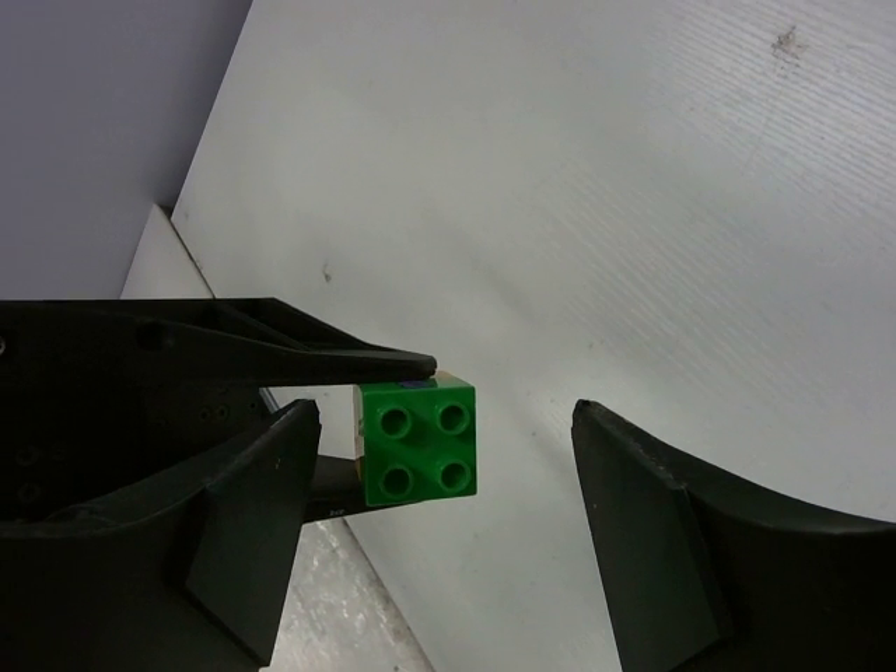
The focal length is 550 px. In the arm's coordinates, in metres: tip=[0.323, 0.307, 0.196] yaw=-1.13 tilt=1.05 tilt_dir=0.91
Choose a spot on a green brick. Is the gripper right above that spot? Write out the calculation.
Green brick: pixel (415, 441)
Spot straight below the gripper: (451, 409)
Error right in the picture ~ -0.007 m
Error up in the picture ~ -0.009 m
Picture right, in the arm's axes = (cos(yaw), sin(yaw)) = (cos(-1.13), sin(-1.13)) = (0.427, -0.904)
Picture up, in the arm's axes = (-sin(yaw), cos(yaw)) = (0.904, 0.427)
Move = error right * picture right + error up * picture up = -0.007 * (0.427, -0.904) + (-0.009) * (0.904, 0.427) = (-0.011, 0.002) m
Target = tip + move = (0.323, 0.307) + (-0.011, 0.002) = (0.312, 0.309) m
Length of the move = sqrt((-0.011)**2 + 0.002**2) = 0.011 m
Lined up (within 0.02 m)? 0.011 < 0.02, so yes
